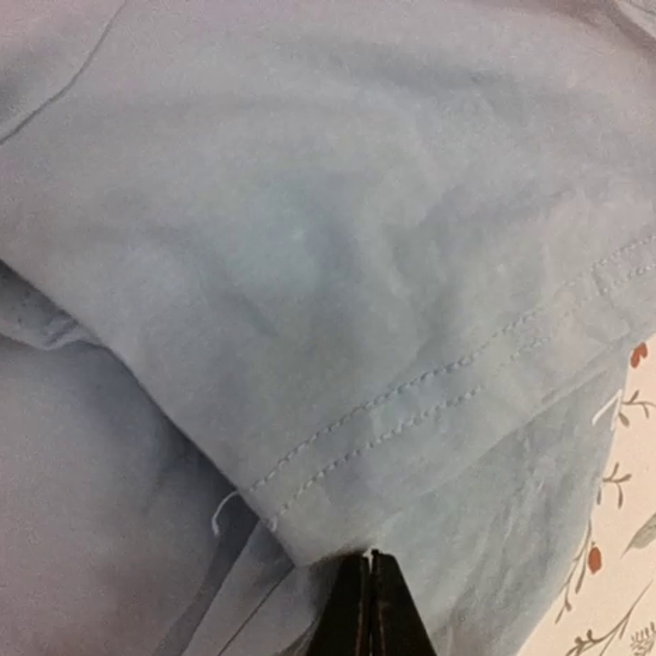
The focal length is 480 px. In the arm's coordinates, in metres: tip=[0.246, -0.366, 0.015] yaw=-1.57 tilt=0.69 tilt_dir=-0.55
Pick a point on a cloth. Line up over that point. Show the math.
Cloth: at (360, 249)
Going straight down, the gripper lands at: (349, 555)
Offset right in the image ≈ -0.007 m, after correcting for the viewing angle (in raw pixels, the point is right of the landing spot)
Offset up in the image ≈ 0.067 m
Image right, in the arm's axes = (cos(yaw), sin(yaw)) = (cos(-1.57), sin(-1.57)) = (0.001, -1.000)
Image up, in the arm's axes = (-sin(yaw), cos(yaw)) = (1.000, 0.001)
Move = offset right × image right + offset up × image up = -0.007 × (0.001, -1.000) + 0.067 × (1.000, 0.001) = (0.067, 0.007) m
Goal = tip + move = (0.246, -0.366) + (0.067, 0.007) = (0.313, -0.359) m
Length of the move = √(0.067² + 0.007²) = 0.067 m
Lined up already (within 0.02 m)? 0.067 ≥ 0.02, so no
